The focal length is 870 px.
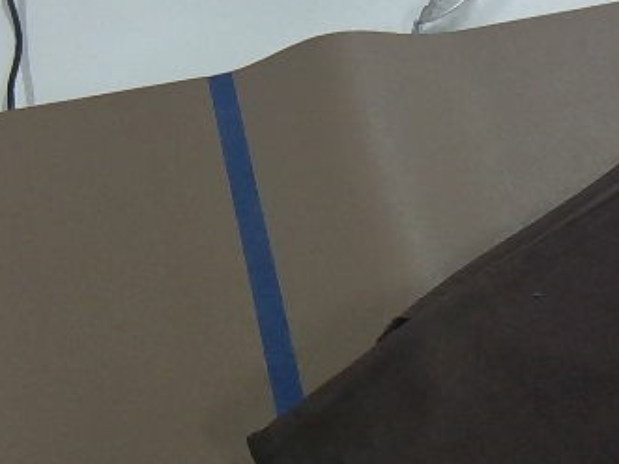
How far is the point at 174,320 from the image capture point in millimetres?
307

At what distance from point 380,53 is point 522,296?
125mm

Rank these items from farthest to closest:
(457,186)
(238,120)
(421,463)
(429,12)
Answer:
(429,12), (238,120), (457,186), (421,463)

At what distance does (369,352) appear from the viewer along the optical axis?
0.290m

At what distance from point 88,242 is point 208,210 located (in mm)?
45

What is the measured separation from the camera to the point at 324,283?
31.2 cm

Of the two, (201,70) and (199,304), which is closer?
(199,304)

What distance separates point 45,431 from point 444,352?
13.4cm

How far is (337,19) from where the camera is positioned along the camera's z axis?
528 millimetres

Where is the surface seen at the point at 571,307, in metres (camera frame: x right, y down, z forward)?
(0.092, 0.027, 0.300)

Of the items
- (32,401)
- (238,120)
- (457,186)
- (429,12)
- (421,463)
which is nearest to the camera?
(421,463)

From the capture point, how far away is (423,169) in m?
0.336

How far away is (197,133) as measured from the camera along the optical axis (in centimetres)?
35.1

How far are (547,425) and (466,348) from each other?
36mm

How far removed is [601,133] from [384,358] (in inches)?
5.33

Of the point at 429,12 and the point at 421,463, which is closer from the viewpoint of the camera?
the point at 421,463

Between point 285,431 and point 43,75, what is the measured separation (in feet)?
1.045

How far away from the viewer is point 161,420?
0.288 metres

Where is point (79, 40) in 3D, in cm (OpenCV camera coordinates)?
(-13.6, -11.3, 52.7)

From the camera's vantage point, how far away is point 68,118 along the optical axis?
0.358 meters

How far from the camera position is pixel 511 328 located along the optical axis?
0.971 feet

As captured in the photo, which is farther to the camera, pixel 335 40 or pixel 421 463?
pixel 335 40

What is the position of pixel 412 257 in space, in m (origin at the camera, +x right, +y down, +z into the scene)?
(0.038, 0.009, 0.316)
